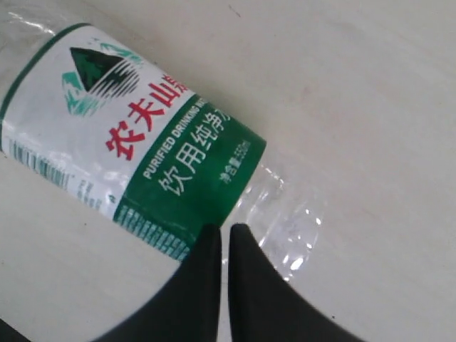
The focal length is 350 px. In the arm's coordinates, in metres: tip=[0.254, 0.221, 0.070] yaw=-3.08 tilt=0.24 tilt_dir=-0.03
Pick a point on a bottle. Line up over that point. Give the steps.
Bottle: pixel (271, 208)
Where the gripper would land: (256, 173)
Error right in the picture ≈ 0.010 m
Error up in the picture ≈ -0.021 m
Picture right, in the arm's axes = (cos(yaw), sin(yaw)) = (cos(-3.08), sin(-3.08)) = (-0.998, -0.062)
Picture up, in the arm's axes = (-sin(yaw), cos(yaw)) = (0.062, -0.998)
Move = error right · picture right + error up · picture up = 0.010 · (-0.998, -0.062) + (-0.021) · (0.062, -0.998) = (-0.011, 0.020) m
New position = tip + move = (0.254, 0.221) + (-0.011, 0.020) = (0.243, 0.241) m
Length of the move = √((-0.011)² + 0.020²) = 0.023 m
Lined up to begin with (within 0.02 m)? 0.023 ≥ 0.02, so no
